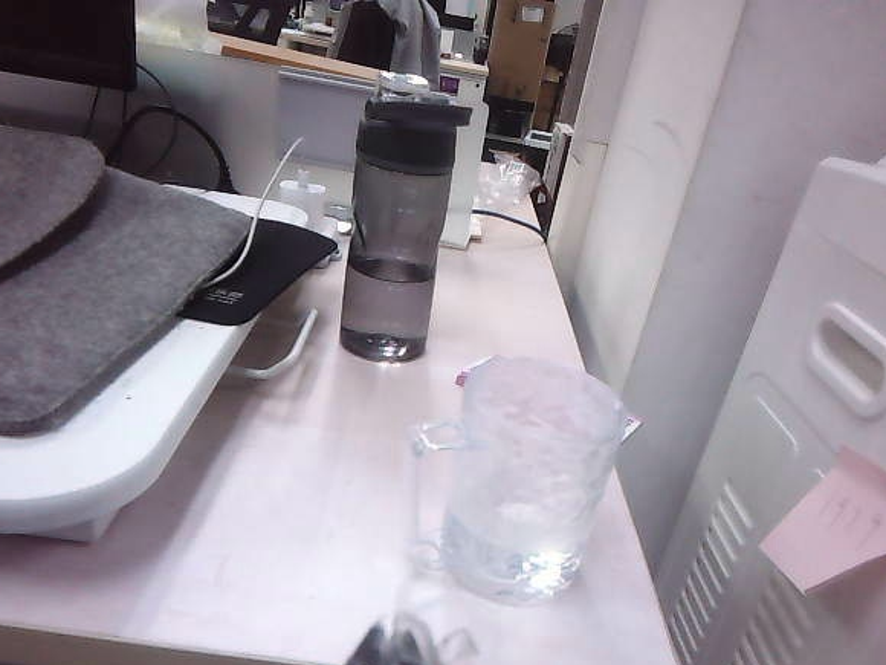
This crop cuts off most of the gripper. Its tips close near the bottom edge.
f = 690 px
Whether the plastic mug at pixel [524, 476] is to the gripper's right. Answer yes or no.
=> yes
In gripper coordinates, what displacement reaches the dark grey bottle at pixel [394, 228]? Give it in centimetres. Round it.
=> 3 cm to the left, then 7 cm down, then 40 cm forward
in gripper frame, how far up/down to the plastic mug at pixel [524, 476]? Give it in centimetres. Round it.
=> 11 cm down
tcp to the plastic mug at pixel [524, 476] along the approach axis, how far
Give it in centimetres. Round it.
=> 19 cm
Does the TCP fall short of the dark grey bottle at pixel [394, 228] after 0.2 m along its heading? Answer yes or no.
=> yes
